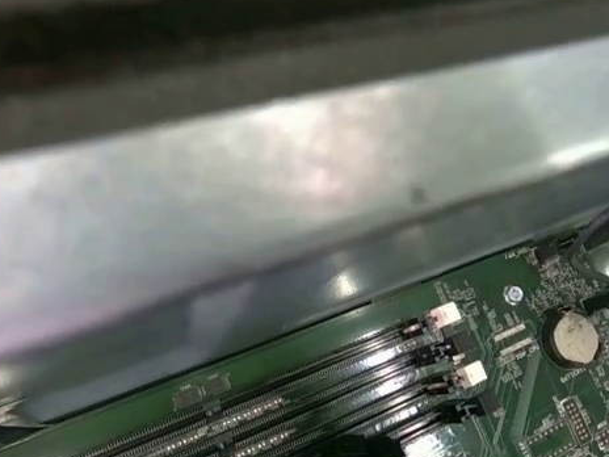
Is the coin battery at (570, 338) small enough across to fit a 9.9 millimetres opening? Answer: no
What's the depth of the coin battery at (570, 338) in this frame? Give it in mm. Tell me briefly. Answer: Around 194 millimetres.
